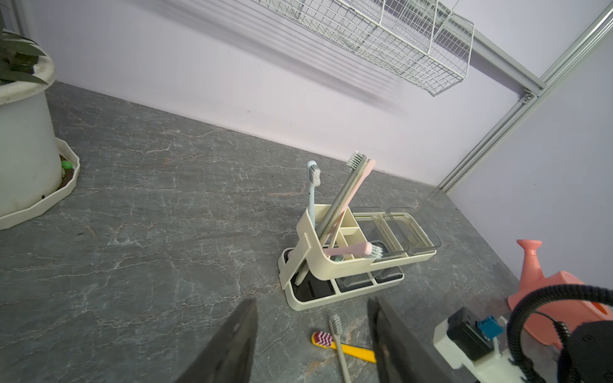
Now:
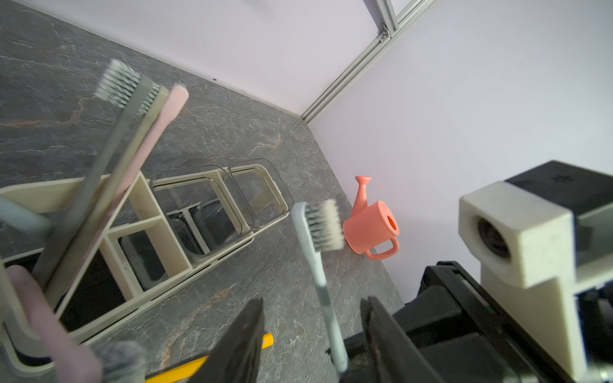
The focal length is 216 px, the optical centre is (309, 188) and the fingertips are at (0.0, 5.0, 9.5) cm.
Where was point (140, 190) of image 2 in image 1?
[347, 214]
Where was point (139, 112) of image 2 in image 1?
[356, 172]
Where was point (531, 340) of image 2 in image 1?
out of view
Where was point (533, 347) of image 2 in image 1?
out of view
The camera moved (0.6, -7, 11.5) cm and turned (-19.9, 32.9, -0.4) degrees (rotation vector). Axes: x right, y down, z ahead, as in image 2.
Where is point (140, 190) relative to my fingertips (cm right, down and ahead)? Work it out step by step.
Match in image 1: (347, 214)
Lens distortion: small
Without the rotation = (347, 214) rotated by (19.9, -32.9, 0.4) degrees = (216, 135)
Shift in x = 216 − 140 = 76 px
Pixels from centre = 216 − 309 = -93 px
Depth = (focal length × move right − pixels from centre × move ahead) / shift = (216 × 0.6 − (-93) × 11.5) / 76 = (129.6 − (-1069.5)) / 76 = 1199.1 / 76 = 15.8 cm
Right of the camera = (x − centre x) × depth / focal length = (140 − 309) × 15.8 / 216 = -12.4 cm
Down from the camera = (y − centre y) × depth / focal length = (190 − 188) × 15.8 / 216 = 0.1 cm
Offset = (right, down, depth) − fingertips = (-12.4, 0.1, 15.8) − (0.0, 5.0, 9.5) = (-12.4, -4.9, 6.3) cm
Between the fingers? no
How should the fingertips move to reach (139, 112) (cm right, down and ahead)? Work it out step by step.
Match in image 1: (356, 172)
Lens distortion: small
Without the rotation = (356, 172) rotated by (19.9, -32.9, 0.4) degrees = (225, 86)
Shift in x = 225 − 139 = 86 px
Pixels from centre = 225 − 309 = -84 px
Depth = (focal length × move right − pixels from centre × move ahead) / shift = (216 × 0.6 − (-84) × 11.5) / 86 = (129.6 − (-966)) / 86 = 1095.6 / 86 = 12.7 cm
Right of the camera ≈ -10.0 cm
Down from the camera ≈ -4.3 cm
Offset = (right, down, depth) − fingertips = (-10.0, -4.3, 12.7) − (0.0, 5.0, 9.5) = (-10.0, -9.3, 3.2) cm
Between the fingers? no
